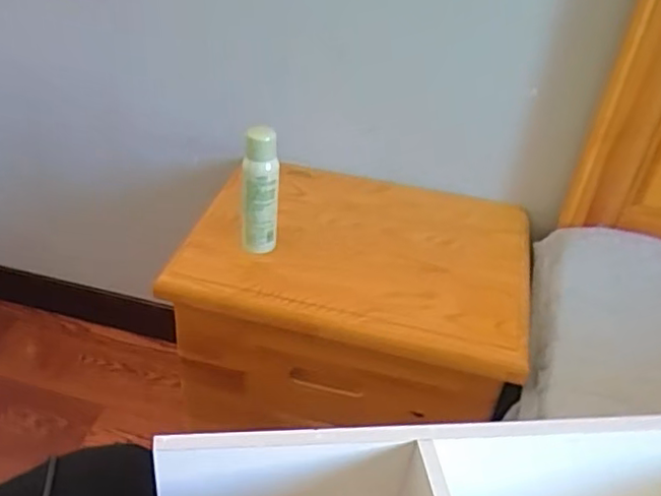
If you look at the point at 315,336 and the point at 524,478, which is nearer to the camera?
the point at 524,478

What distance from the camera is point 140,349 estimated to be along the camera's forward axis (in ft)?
4.22

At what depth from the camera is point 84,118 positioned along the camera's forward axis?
1222 mm

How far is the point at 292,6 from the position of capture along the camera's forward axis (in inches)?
31.48

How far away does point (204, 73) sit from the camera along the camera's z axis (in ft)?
3.40

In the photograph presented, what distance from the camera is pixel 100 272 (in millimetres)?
1473

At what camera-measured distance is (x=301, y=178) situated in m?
0.97

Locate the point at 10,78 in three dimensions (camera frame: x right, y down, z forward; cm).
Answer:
(-61.4, -32.4, 121.9)

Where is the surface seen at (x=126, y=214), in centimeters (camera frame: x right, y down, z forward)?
(-43.4, -7.0, 136.1)

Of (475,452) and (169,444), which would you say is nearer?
(169,444)

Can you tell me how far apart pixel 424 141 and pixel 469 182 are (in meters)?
0.12

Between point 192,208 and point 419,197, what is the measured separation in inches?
20.46

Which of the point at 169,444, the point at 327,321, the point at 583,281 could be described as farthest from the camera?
the point at 583,281

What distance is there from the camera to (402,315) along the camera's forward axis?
0.76m

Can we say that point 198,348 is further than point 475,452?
Yes

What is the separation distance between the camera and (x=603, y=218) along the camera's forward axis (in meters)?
0.90

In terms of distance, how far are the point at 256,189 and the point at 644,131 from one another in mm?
475

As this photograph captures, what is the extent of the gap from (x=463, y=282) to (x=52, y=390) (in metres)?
0.80

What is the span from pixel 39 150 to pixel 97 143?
163mm

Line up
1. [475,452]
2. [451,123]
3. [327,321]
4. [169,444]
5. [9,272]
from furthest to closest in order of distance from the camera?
1. [9,272]
2. [451,123]
3. [327,321]
4. [475,452]
5. [169,444]

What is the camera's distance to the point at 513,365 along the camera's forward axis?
72.8cm

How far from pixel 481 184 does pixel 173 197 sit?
0.59m

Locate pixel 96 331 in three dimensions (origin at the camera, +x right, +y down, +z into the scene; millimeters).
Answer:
(-476, 170, 1294)
